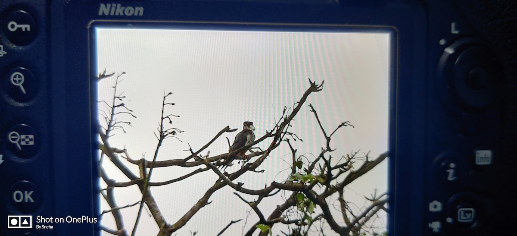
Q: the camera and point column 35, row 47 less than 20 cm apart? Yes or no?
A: yes
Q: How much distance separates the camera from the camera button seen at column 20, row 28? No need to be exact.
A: 10 cm
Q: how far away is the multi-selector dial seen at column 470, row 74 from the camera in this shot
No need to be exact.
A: 11 cm
